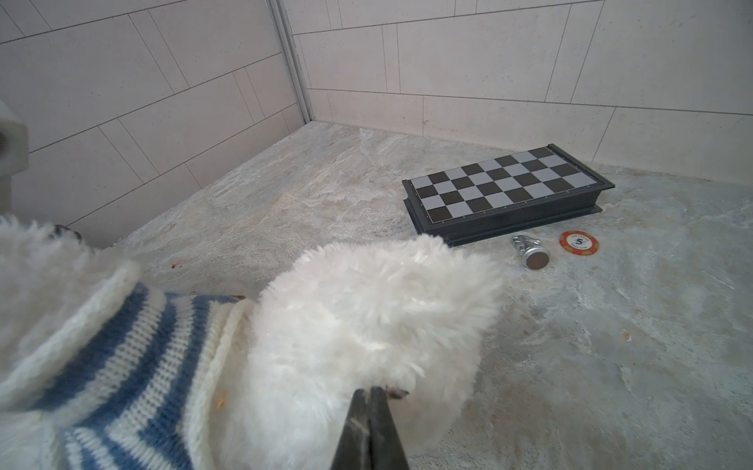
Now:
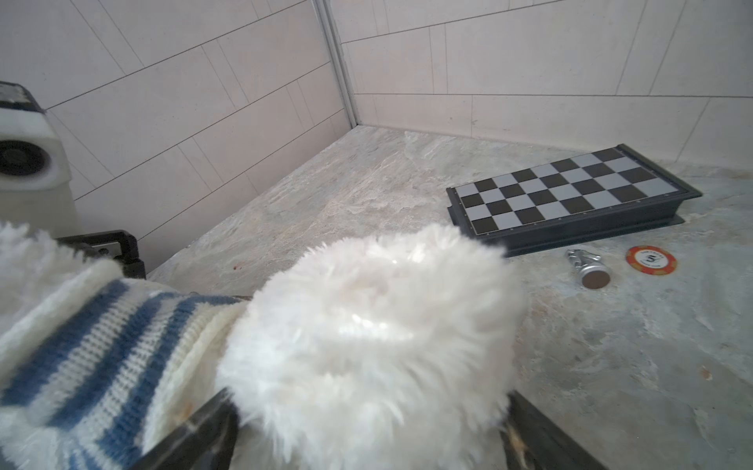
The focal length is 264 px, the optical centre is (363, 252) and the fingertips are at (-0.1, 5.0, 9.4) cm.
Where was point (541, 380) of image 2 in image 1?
[496, 355]
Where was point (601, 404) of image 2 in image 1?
[548, 372]
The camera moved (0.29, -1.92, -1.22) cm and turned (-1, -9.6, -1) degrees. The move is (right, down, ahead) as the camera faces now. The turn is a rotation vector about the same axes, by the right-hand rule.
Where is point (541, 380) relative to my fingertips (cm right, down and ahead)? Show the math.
Same point in image 1: (496, 355)
Lens distortion: small, but non-square pixels can throw off triangulation
Depth by eye: about 25.3 cm
Right of the camera: about 17.2 cm
Down from the camera: about 11.4 cm
From the fingertips = (right, down, depth) - fingertips = (17.2, 11.4, 25.3) - (-0.1, 5.0, 9.4) = (17.3, 6.4, 15.9) cm
Would closing now pinch that exact spot? no
